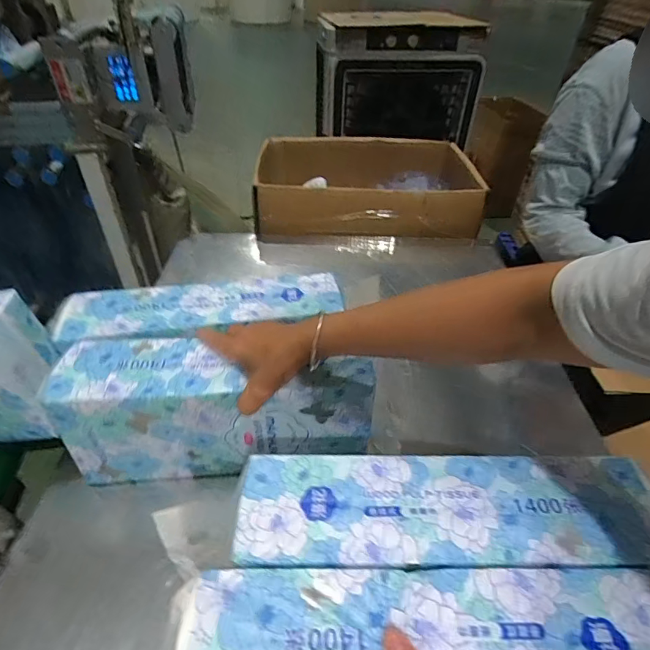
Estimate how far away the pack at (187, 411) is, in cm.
48.9
